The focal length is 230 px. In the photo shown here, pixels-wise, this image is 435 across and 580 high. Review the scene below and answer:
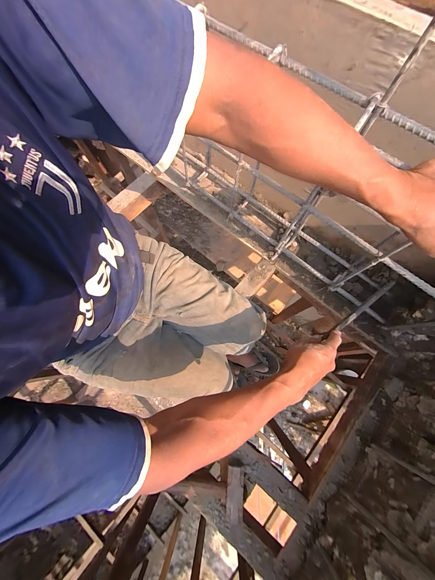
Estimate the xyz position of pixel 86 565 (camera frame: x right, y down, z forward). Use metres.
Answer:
(-0.794, 1.662, 1.367)

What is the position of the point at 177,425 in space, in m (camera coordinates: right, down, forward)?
(-0.052, 0.175, 0.291)

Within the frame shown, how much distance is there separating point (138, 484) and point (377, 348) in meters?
0.621

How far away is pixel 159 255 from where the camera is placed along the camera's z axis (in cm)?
53.3

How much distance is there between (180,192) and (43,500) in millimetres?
710

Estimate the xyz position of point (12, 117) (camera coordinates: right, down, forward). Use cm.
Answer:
(-14.3, -12.0, 15.8)

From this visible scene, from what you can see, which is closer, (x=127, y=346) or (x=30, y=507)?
(x=30, y=507)

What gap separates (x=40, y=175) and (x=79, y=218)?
0.169ft

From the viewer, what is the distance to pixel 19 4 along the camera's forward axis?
13.3 centimetres

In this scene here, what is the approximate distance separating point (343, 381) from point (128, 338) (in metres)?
1.633

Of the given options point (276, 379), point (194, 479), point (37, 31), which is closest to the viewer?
point (37, 31)

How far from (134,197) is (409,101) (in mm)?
677

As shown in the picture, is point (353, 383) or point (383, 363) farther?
point (353, 383)

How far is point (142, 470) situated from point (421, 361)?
1.980 ft

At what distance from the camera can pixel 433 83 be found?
1.029 feet

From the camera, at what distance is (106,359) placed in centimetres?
46.3

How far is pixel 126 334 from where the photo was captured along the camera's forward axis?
47.6 cm

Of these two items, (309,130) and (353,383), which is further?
(353,383)

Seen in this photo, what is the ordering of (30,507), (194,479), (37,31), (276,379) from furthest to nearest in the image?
(194,479)
(276,379)
(30,507)
(37,31)

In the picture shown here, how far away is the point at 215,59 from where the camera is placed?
0.197m

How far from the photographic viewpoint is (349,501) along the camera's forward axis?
447 millimetres

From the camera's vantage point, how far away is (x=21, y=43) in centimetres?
14.4

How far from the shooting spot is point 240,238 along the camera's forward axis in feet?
2.176
